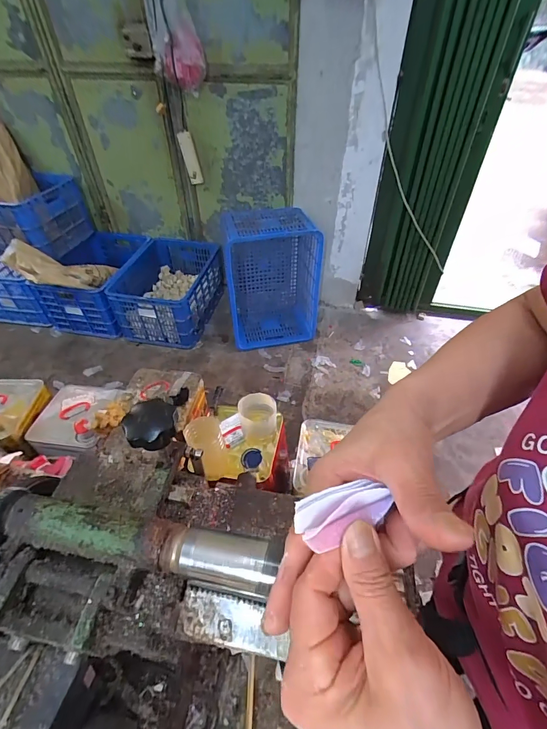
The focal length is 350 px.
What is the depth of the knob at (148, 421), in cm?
27.4
